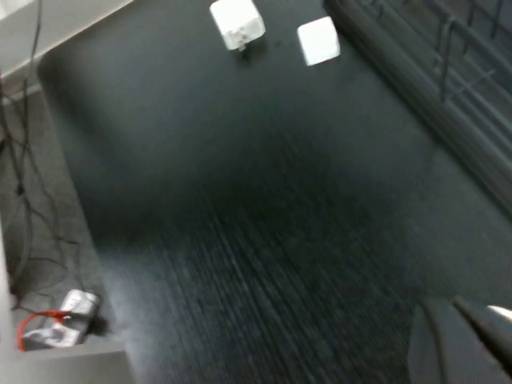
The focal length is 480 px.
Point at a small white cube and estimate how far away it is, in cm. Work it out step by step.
Pixel: (317, 35)
Edge pixels: (313, 22), (325, 60)
Size in the image = √((325 - 313)² + (60 - 22)²) = 40 px
Real size ≈ 4.2 cm
Depth = focal length · real size / size in the image = 480 · 4.2 / 40 = 50.4 cm
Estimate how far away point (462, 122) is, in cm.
44.4
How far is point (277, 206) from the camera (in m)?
0.465
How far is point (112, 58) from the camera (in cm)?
60.7
